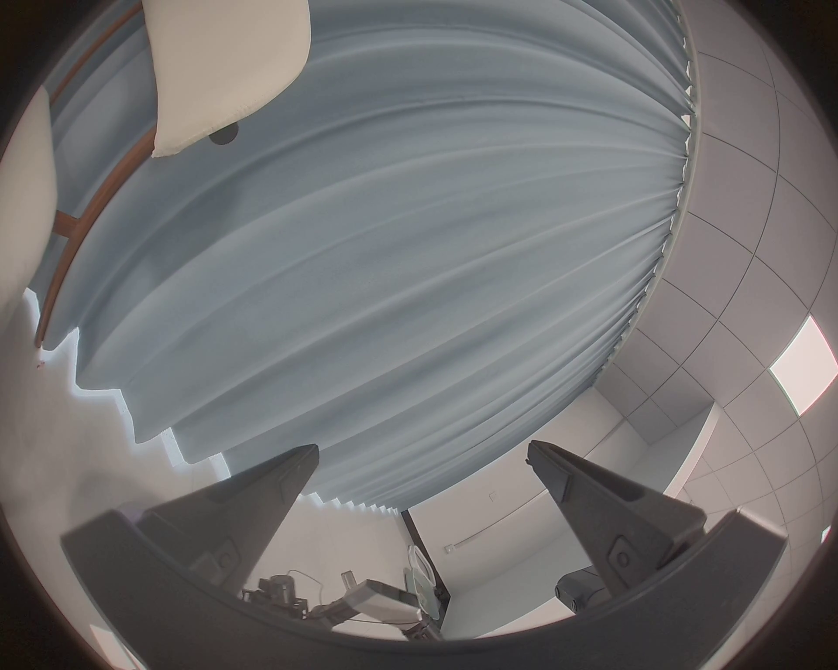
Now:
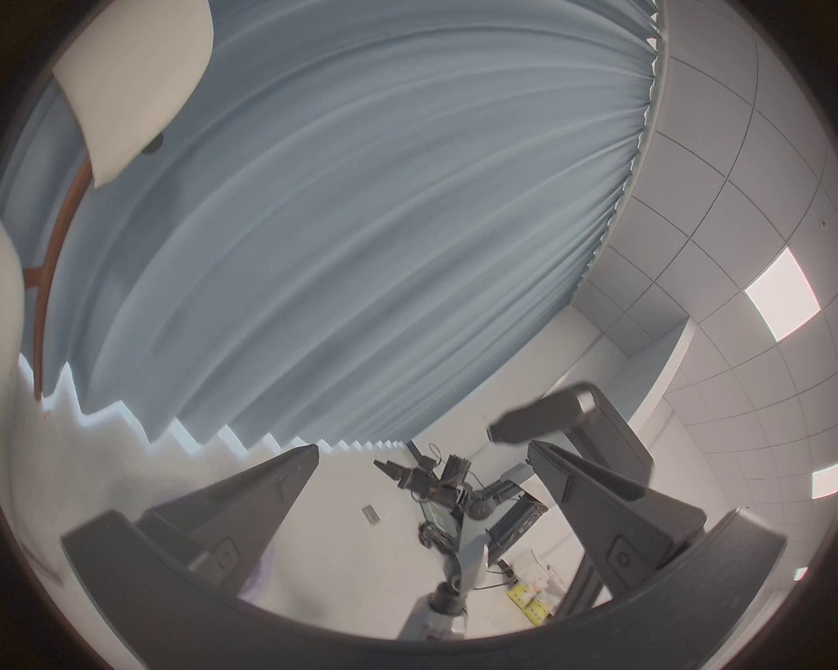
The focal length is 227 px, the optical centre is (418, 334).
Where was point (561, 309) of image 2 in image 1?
[584, 391]
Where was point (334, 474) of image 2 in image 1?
[320, 530]
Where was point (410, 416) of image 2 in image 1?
[412, 485]
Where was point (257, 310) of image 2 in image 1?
[287, 347]
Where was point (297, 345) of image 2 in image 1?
[318, 391]
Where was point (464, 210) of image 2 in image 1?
[510, 285]
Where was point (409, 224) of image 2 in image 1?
[456, 291]
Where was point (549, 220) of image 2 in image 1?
[586, 301]
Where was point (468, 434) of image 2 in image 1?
[468, 515]
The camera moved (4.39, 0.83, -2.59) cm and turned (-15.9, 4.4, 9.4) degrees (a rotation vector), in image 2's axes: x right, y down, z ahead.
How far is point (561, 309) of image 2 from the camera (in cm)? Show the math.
Same point in image 1: (584, 391)
Lens distortion: too large to triangulate
Estimated depth ≈ 265.5 cm
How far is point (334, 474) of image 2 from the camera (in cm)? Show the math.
Same point in image 1: (320, 530)
Lens distortion: too large to triangulate
Estimated depth ≈ 109.3 cm
